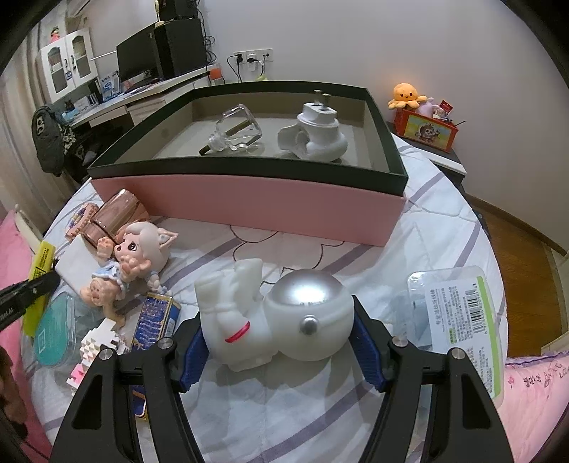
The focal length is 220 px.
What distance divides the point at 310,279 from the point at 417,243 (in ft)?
0.35

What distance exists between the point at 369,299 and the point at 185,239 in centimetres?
13.9

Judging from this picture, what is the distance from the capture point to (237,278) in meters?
0.09

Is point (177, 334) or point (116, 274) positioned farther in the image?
point (116, 274)

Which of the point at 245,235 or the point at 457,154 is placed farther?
the point at 457,154

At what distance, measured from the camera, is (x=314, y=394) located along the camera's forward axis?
3.65 inches

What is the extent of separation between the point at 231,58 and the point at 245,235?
4.715ft

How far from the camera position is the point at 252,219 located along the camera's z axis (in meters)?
0.16

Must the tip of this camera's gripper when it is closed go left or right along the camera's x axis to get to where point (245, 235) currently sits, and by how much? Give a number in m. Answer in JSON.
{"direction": "left", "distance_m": 0.026}

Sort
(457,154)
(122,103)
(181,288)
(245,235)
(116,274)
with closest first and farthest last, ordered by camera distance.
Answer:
(116,274) < (181,288) < (245,235) < (122,103) < (457,154)

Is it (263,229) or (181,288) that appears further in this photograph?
(263,229)

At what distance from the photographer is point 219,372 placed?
4.05 inches

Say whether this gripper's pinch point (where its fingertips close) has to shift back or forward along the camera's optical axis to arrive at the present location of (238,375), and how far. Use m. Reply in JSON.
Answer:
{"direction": "back", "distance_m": 0.027}

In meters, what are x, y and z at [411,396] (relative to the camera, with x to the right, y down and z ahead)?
(0.040, 0.046, 0.045)

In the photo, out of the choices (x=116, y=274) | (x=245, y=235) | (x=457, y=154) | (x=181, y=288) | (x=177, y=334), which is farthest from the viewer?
(x=457, y=154)

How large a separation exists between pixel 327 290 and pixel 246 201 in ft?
0.28

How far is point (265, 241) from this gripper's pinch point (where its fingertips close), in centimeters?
4.8

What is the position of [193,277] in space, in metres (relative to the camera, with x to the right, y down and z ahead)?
(-0.059, 0.023, 0.141)

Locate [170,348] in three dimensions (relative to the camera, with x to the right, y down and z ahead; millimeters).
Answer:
(-42, 40, 70)

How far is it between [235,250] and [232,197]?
37 millimetres

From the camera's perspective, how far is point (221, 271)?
0.09 metres

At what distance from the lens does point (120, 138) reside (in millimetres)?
185

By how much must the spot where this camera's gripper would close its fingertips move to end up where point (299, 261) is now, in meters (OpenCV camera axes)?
(0.012, -0.025, 0.015)

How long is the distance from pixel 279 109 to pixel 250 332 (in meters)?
0.32

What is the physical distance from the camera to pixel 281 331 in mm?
81

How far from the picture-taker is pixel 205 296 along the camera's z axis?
0.276 ft

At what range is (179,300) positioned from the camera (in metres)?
0.13
